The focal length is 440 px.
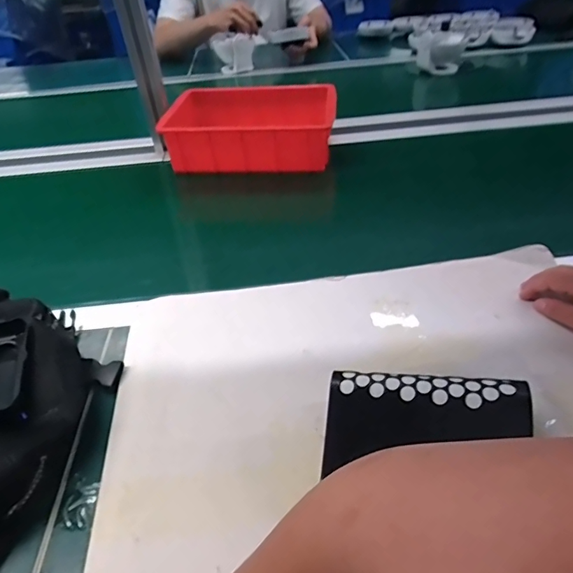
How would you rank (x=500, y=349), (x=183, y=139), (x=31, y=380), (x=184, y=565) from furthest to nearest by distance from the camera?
1. (x=183, y=139)
2. (x=500, y=349)
3. (x=31, y=380)
4. (x=184, y=565)

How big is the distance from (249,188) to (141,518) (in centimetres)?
58.7

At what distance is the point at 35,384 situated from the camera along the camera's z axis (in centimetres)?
37.9

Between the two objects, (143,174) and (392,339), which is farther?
(143,174)

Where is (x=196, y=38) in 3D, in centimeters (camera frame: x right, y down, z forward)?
(-26.2, -72.0, 128.0)

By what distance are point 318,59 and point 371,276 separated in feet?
3.764

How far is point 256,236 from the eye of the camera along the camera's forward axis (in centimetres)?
86.9

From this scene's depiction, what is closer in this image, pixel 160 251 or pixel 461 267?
pixel 461 267

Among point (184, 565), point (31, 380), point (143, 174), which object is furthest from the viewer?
point (143, 174)

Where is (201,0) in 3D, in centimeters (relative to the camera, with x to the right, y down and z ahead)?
(-26.1, -87.8, 135.6)

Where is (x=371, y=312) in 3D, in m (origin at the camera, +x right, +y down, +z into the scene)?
(0.093, 0.029, 0.483)

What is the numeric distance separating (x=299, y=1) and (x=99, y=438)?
147.3 centimetres

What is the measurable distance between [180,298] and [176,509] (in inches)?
9.31

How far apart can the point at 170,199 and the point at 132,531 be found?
0.726m

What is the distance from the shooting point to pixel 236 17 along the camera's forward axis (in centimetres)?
116.6

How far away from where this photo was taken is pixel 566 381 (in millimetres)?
396

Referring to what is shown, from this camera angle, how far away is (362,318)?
0.479 meters

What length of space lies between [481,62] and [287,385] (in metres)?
1.166

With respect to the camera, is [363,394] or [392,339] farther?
[392,339]

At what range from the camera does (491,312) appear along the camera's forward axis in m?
0.469

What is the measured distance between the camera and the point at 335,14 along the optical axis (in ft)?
7.112

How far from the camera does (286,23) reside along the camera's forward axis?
146.2 centimetres

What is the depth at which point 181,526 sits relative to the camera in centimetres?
32.6
